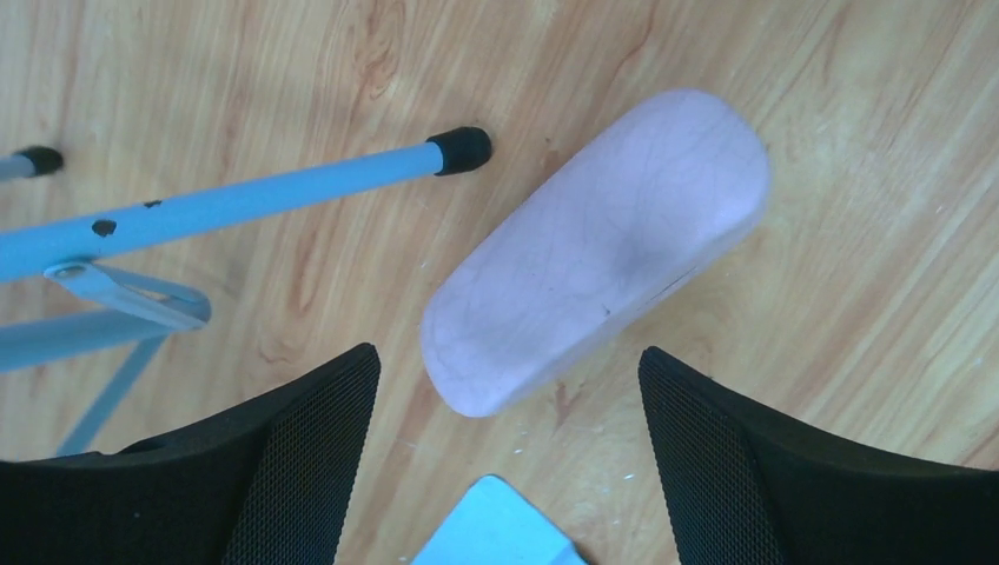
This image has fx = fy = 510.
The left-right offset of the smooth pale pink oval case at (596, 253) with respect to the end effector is 0.031 m right.
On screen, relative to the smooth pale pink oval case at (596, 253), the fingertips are lower.
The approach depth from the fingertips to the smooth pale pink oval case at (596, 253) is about 0.044 m.
